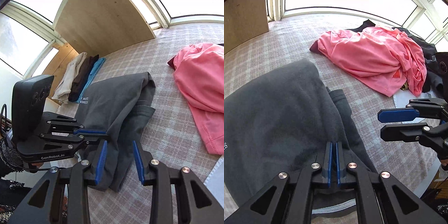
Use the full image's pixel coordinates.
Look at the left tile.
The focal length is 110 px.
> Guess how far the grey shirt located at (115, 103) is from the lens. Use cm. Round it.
20
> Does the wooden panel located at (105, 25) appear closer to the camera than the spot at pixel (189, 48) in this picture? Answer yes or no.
no
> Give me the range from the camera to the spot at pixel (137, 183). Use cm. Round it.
14
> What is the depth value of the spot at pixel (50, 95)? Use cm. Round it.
67
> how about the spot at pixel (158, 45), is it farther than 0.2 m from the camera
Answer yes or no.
yes
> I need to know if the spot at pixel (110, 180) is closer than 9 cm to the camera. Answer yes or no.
no
